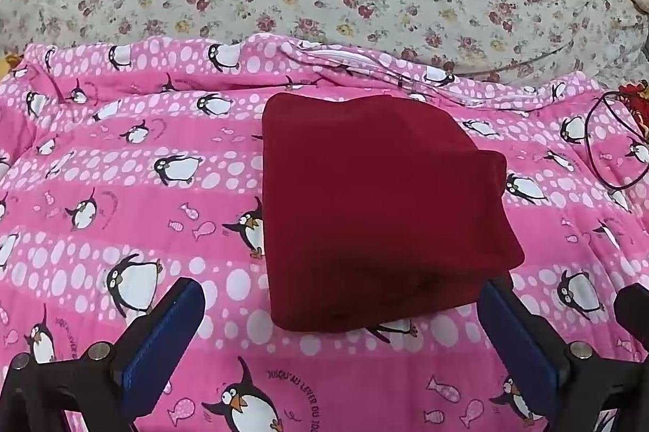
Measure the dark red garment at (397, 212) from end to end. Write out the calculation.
True size ≈ 17.8 cm
Edge pixels: (262, 212), (504, 212)
Size in pixels = 504 - 262 = 242 px
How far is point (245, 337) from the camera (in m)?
0.20
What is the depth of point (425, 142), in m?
0.29
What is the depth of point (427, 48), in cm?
46.8
